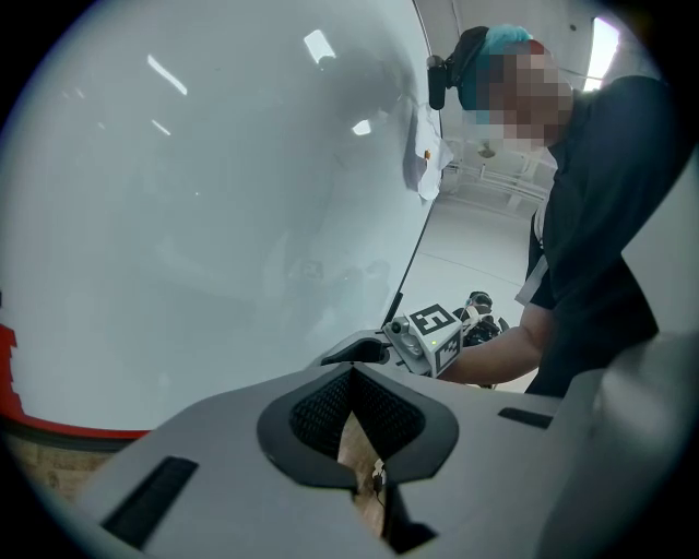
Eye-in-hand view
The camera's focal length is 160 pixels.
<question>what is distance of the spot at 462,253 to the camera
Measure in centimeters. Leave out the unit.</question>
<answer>187.8</answer>
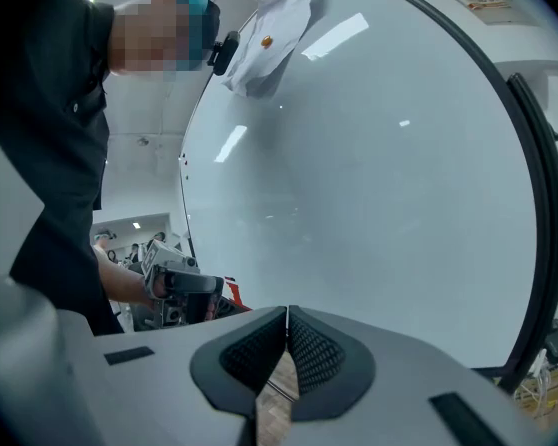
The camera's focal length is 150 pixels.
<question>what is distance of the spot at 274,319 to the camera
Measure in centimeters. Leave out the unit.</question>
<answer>8.4</answer>
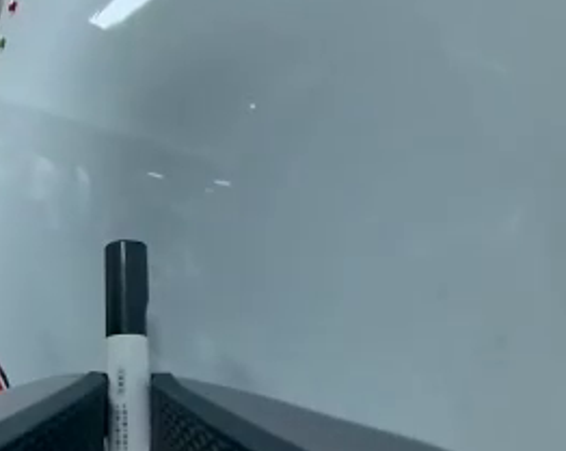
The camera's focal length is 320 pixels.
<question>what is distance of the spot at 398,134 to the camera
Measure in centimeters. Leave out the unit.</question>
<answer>12.8</answer>
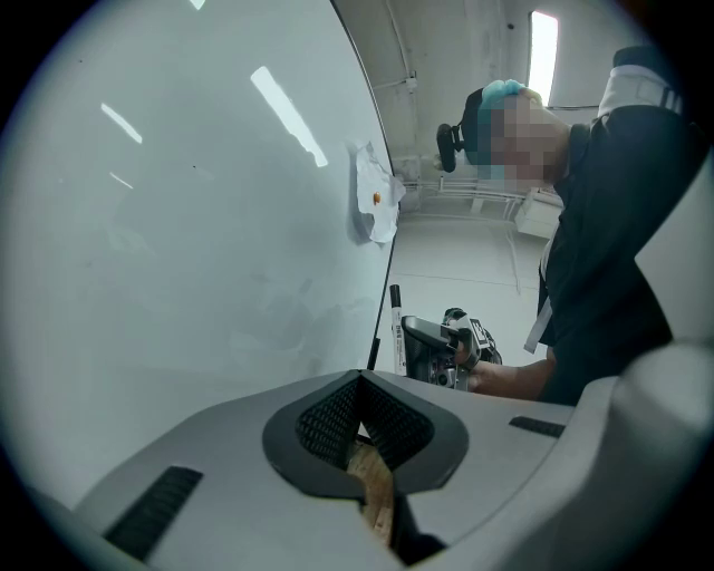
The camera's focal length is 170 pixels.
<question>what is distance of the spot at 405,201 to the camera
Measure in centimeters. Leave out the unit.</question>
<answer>215.9</answer>
